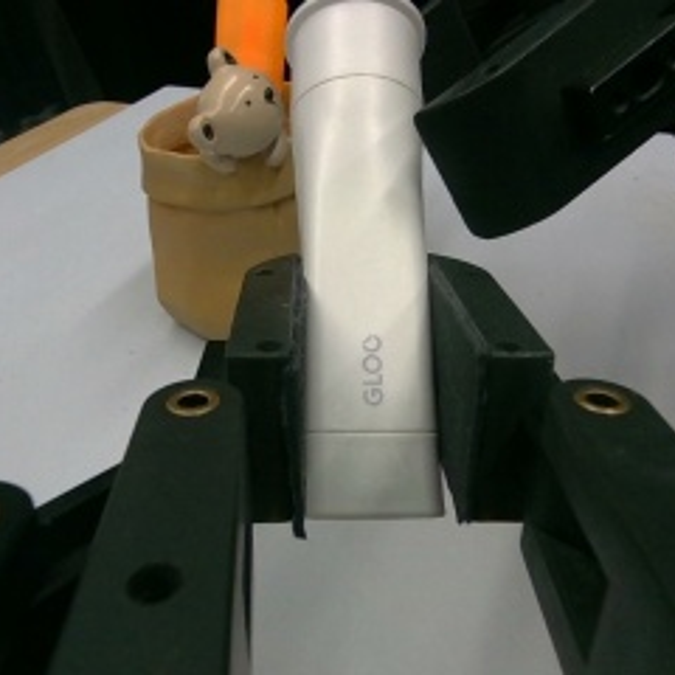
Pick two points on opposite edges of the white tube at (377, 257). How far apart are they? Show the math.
Physical size ~ 1.8 cm
Opposite edges: (301, 261), (425, 256)
Size in pixels = sqrt((425 - 301)**2 + (261 - 256)**2) = 124 px
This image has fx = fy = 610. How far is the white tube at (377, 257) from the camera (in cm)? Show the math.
Distance = focal length * physical size / size in pixels = 610 * 1.8 / 124 = 8.9 cm
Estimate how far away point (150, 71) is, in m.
1.171
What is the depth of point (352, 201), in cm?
8.9
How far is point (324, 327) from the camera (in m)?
0.084
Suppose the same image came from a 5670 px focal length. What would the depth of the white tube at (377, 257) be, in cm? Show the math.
Distance = focal length * physical size / size in pixels = 5670 * 1.8 / 124 = 82.3 cm
